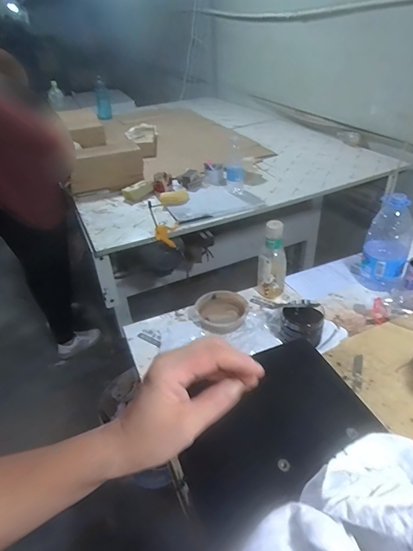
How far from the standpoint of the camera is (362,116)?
80.46 inches

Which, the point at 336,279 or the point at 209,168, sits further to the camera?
the point at 209,168

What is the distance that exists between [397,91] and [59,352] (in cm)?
223.4

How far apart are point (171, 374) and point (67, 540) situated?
1.53 metres

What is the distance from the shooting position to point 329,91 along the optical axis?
2.15 m

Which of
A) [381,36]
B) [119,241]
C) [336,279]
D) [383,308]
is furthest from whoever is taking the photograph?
[381,36]

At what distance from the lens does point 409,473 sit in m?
0.35

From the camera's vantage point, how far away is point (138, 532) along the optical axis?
1.41 metres

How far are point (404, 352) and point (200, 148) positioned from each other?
1.50m

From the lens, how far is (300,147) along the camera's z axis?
1981mm

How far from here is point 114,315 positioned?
7.882 ft

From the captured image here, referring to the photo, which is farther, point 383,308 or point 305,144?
point 305,144

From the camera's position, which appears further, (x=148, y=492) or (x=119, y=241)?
(x=148, y=492)

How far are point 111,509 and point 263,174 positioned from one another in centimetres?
153.8

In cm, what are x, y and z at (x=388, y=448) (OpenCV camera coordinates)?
(18.3, 17.3, 37.3)

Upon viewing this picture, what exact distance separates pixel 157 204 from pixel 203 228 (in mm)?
234

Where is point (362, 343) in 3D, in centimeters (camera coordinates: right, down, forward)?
(34.8, 15.2, 82.8)

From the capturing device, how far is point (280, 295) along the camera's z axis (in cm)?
100.8

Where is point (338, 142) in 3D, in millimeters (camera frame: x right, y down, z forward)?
(679, -682, 1915)

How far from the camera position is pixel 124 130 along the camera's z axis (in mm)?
2271

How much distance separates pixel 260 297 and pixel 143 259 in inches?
28.77

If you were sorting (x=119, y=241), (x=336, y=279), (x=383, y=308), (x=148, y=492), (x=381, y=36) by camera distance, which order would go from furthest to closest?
(x=381, y=36) > (x=148, y=492) > (x=119, y=241) > (x=336, y=279) > (x=383, y=308)

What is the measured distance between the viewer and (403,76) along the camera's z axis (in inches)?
60.48
